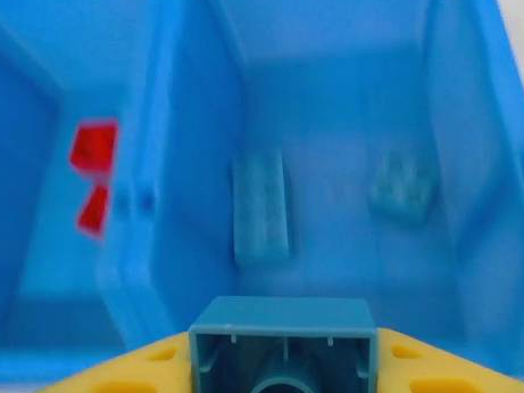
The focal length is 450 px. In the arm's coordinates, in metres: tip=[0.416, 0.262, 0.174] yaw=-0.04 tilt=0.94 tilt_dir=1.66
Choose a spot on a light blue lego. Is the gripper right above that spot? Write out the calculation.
Light blue lego: pixel (284, 367)
Where the gripper would land: (283, 356)
Offset right in the picture ≈ 0.003 m
Offset up in the picture ≈ -0.004 m
Picture right, in the arm's axes = (cos(yaw), sin(yaw)) = (cos(-0.04), sin(-0.04)) = (0.999, -0.040)
Picture up, in the arm's axes = (-sin(yaw), cos(yaw)) = (0.040, 0.999)
Move = offset right × picture right + offset up × picture up = 0.003 × (0.999, -0.040) + (-0.004) × (0.040, 0.999) = (0.003, -0.004) m
New position = tip + move = (0.416, 0.262) + (0.003, -0.004) = (0.419, 0.258) m
Distance to move = √(0.003² + (-0.004)²) = 0.005 m
Lined up (within 0.02 m)? 0.005 < 0.02, so yes
